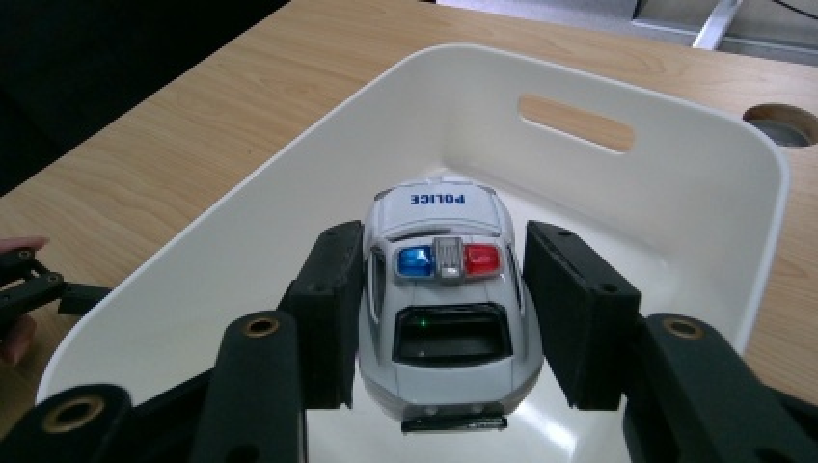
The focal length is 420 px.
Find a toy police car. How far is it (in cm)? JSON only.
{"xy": [442, 290], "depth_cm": 7.9}
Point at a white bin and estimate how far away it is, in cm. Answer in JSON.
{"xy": [676, 164], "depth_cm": 21.8}
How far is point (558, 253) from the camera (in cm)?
8.2
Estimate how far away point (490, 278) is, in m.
0.081
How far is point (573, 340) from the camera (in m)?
0.073
